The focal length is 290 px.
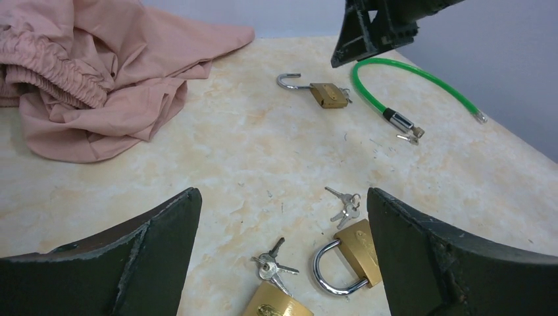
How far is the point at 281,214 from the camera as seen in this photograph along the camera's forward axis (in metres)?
0.342

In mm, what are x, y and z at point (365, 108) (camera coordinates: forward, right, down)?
(550, 159, -95)

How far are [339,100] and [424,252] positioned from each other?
461mm

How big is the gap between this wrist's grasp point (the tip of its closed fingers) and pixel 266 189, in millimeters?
215

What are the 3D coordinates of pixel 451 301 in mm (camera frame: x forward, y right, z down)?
(73, 44, 37)

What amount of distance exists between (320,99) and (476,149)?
1.051ft

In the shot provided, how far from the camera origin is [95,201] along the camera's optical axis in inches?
11.75

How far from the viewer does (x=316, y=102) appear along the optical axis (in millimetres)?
526

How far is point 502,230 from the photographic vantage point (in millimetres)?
410

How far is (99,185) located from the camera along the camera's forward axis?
0.312 meters

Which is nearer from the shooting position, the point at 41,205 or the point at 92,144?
the point at 41,205

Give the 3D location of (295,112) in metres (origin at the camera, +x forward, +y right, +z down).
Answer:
(0.487, 0.021, -0.077)

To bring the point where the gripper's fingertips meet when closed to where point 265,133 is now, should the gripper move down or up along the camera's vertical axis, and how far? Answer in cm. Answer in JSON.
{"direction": "up", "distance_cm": 5.7}

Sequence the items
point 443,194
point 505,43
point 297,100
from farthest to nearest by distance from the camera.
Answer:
1. point 505,43
2. point 297,100
3. point 443,194

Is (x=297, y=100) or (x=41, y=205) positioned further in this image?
(x=297, y=100)

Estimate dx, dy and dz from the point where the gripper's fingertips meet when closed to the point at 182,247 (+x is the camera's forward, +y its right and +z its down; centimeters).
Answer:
(-2.9, -4.3, 1.8)

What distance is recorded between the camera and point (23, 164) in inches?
12.11

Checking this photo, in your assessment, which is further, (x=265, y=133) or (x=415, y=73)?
(x=415, y=73)

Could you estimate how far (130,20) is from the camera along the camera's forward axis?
0.384 metres

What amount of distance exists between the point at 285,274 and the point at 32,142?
30.5cm

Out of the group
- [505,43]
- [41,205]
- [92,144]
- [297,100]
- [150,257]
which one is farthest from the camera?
[505,43]

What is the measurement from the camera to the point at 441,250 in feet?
0.253

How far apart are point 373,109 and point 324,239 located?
32.2 cm

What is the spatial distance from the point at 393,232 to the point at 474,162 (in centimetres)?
50.5

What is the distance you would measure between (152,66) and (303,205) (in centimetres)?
30.9

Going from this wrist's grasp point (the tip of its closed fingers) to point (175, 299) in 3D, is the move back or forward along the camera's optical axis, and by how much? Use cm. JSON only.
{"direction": "back", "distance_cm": 3.6}

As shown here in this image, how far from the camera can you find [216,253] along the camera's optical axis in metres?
0.291
